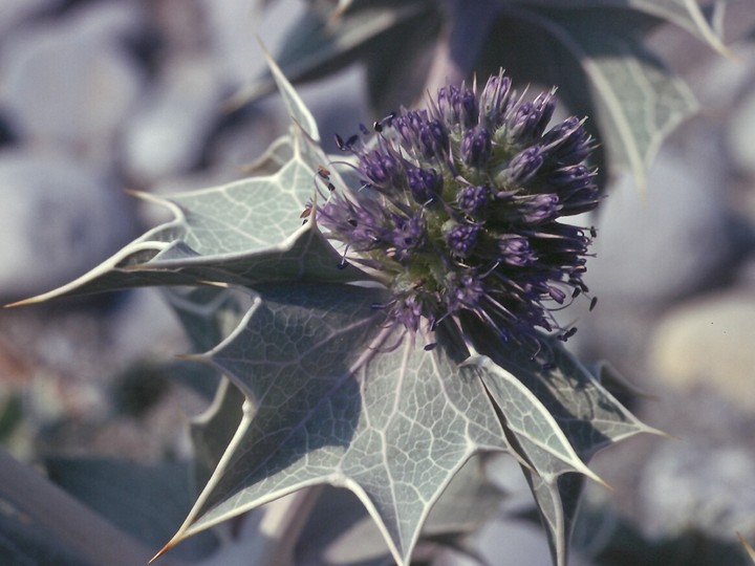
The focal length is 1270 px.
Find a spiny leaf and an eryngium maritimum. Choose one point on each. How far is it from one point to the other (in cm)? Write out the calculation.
Spiny leaf: at (233, 227), depth ≈ 11.6 cm
Eryngium maritimum: at (471, 210), depth ≈ 11.4 cm
Gap across the image ≈ 2.2 cm
Depth gap = 11.6 − 11.4 = 0.2 cm
Straight-line distance = √(gap across the image² + depth gap²) = √(2.2² + 0.2²) = 2.2 cm
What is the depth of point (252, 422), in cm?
10.5
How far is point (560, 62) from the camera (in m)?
0.164
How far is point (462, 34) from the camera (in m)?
0.155
